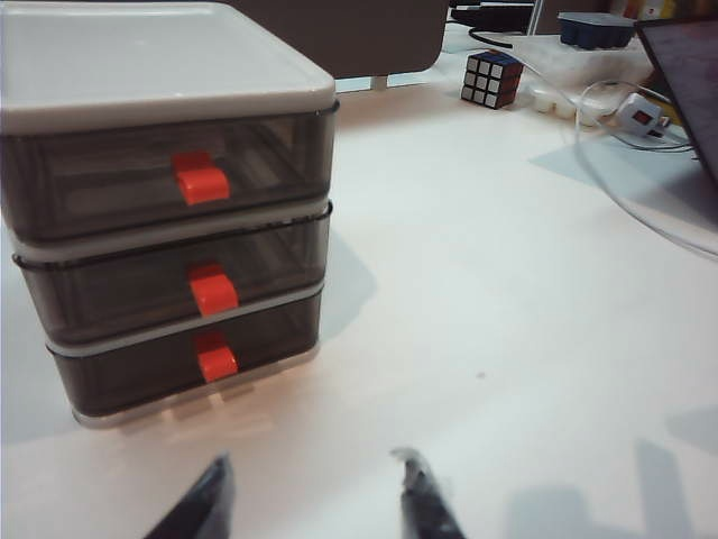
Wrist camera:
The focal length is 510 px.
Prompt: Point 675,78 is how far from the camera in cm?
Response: 52.1 centimeters.

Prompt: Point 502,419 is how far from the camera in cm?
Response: 28.2 centimeters.

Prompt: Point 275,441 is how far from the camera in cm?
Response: 25.7 centimeters.

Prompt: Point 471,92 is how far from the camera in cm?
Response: 73.9 centimeters.

